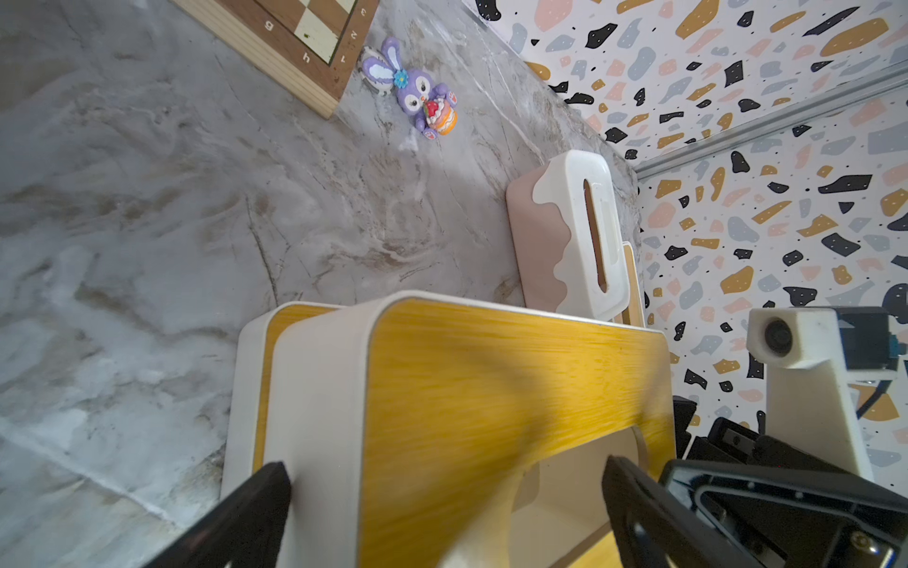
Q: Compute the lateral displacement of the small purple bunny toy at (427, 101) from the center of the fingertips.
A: left: 0.020 metres
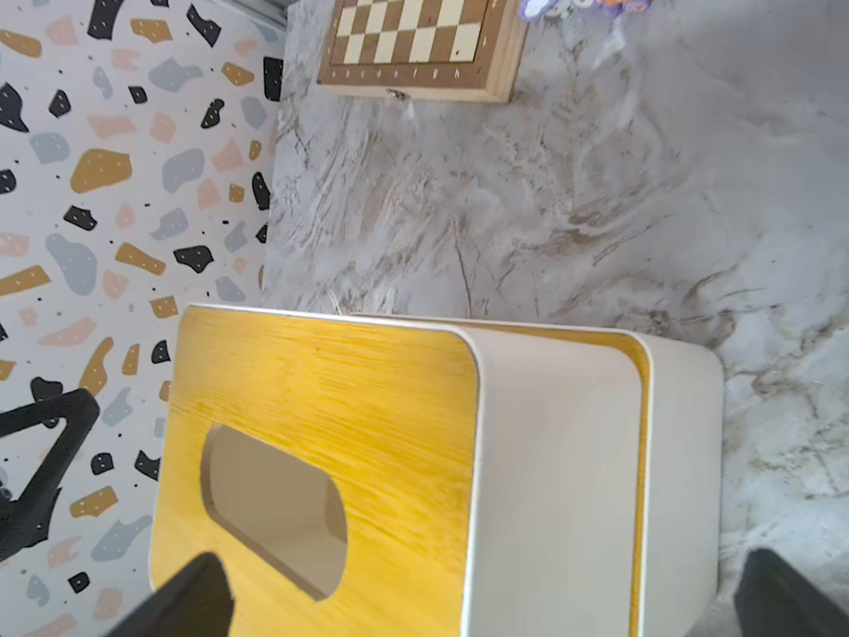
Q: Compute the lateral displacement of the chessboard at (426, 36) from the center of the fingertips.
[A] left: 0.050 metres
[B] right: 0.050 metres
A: A
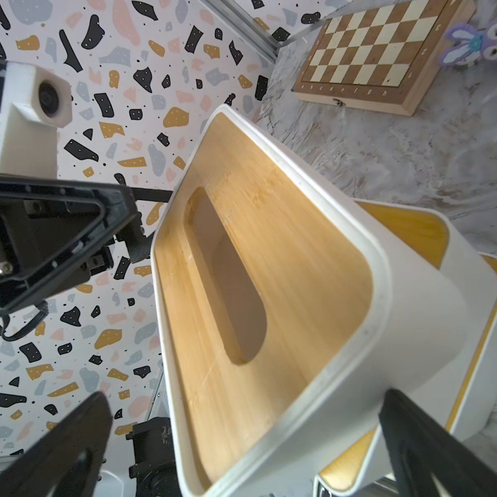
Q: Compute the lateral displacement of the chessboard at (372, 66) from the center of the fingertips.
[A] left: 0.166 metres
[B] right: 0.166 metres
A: B
